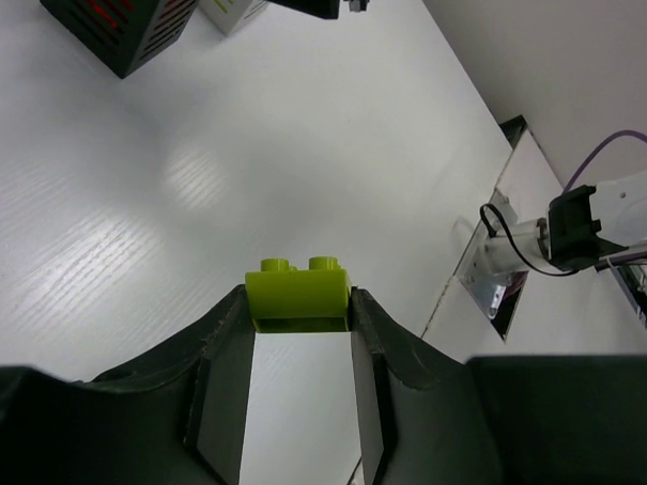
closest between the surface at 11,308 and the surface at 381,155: the surface at 11,308
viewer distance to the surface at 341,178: 46.1 centimetres
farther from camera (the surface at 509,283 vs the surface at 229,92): the surface at 509,283
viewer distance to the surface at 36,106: 29.5 centimetres
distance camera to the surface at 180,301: 32.4 centimetres
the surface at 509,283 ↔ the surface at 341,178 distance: 32.8 centimetres
